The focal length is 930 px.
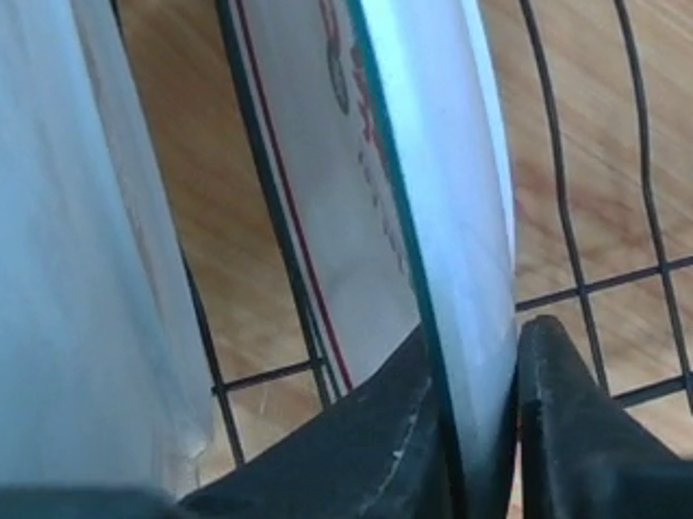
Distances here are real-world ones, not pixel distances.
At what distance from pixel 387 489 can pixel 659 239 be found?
22.9cm

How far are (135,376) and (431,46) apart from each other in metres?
0.076

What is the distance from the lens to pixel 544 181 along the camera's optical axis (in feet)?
0.924

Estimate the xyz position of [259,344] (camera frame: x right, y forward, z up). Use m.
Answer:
(-0.024, 0.287, -0.025)

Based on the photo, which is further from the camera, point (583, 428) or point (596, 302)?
point (596, 302)

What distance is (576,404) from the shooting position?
0.318 ft

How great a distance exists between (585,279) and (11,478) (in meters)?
0.211

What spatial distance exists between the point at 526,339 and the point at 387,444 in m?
0.037

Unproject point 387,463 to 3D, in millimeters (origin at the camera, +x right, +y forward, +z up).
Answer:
(4, 85, -18)

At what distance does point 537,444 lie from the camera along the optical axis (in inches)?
3.44

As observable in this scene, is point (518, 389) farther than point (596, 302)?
No

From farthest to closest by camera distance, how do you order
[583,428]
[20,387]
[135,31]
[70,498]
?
1. [135,31]
2. [20,387]
3. [583,428]
4. [70,498]

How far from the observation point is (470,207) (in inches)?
3.95

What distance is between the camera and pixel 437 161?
0.095m

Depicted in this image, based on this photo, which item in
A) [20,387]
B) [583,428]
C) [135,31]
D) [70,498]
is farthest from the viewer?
[135,31]

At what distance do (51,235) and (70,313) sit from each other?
10 millimetres

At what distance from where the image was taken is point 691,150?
282 millimetres

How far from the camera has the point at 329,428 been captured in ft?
0.315

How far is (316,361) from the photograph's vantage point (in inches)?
11.20

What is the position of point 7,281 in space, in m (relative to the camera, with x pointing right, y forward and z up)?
(-0.038, 0.118, -0.002)

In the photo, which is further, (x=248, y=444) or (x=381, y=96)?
(x=248, y=444)

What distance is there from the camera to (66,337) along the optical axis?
12.9cm
